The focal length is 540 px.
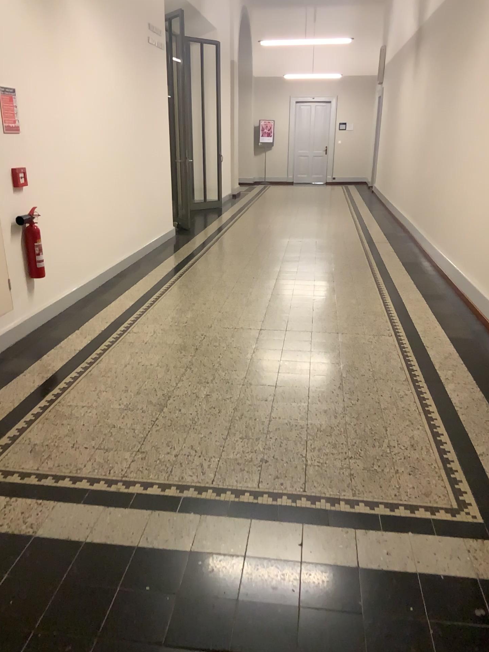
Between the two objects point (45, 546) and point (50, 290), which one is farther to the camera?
point (50, 290)

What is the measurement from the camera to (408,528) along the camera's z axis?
211 cm

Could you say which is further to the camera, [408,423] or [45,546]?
[408,423]

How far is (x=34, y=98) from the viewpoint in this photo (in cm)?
406

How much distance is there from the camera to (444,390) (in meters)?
3.23

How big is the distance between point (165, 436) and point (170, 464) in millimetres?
251

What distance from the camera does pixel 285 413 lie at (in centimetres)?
296

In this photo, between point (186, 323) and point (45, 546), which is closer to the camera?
point (45, 546)

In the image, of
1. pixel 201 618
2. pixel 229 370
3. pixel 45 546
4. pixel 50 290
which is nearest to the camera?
pixel 201 618

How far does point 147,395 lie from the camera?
10.4 feet

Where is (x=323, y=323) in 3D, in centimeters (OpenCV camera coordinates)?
(63, -2, 430)

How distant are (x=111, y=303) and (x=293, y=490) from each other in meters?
3.00

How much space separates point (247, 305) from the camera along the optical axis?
4.73m

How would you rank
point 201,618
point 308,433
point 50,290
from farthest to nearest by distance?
point 50,290 → point 308,433 → point 201,618

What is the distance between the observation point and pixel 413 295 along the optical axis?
16.3 feet

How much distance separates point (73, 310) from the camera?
4652 mm

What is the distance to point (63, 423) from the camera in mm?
2847

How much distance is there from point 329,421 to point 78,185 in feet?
10.5

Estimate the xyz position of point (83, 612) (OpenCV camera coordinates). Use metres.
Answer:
(-0.51, 0.90, 1.72)

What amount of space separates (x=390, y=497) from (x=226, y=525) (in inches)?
27.7

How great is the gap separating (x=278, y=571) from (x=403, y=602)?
418mm

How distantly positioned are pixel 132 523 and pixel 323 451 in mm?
968

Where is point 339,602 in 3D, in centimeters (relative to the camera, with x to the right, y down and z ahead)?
(31, 89, 177)
